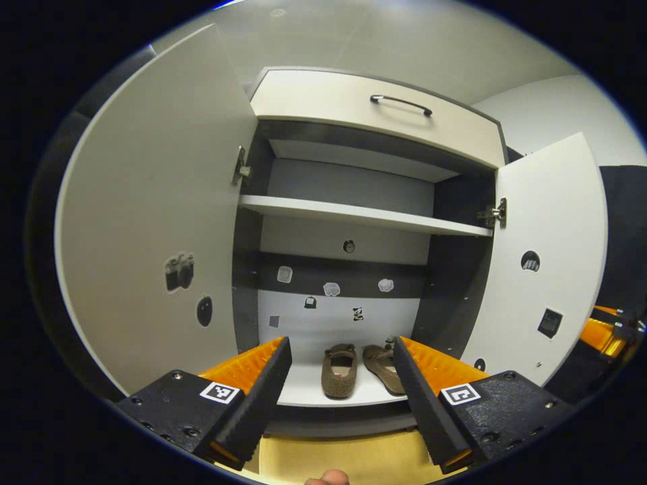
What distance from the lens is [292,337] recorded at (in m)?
0.602

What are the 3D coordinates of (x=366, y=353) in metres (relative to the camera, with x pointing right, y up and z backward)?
(0.113, -0.348, -0.514)

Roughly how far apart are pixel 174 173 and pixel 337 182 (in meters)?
0.488

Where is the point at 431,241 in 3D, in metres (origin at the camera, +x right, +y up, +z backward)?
(0.326, 0.004, -0.594)

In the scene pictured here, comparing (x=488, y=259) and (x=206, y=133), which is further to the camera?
(x=488, y=259)

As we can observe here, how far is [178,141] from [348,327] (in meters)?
0.650

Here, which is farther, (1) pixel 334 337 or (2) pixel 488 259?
(1) pixel 334 337

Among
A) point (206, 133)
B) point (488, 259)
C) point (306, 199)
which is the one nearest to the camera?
point (206, 133)

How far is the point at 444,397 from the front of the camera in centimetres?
5.5

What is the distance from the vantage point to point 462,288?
0.419 metres

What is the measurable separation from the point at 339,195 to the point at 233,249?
35.8 centimetres

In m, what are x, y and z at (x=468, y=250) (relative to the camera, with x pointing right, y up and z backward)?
(0.334, -0.019, -0.419)

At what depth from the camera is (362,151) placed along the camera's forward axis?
420 millimetres

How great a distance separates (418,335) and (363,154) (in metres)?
0.609

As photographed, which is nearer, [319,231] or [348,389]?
[348,389]

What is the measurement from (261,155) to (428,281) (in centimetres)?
58.4

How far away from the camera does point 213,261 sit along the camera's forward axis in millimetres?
236

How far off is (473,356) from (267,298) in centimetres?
55.6

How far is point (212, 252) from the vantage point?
232 mm

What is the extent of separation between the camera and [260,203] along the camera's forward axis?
31.7 cm

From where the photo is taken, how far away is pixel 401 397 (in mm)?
357

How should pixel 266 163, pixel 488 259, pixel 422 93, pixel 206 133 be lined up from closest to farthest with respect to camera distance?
1. pixel 206 133
2. pixel 422 93
3. pixel 488 259
4. pixel 266 163

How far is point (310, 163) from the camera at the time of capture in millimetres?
564
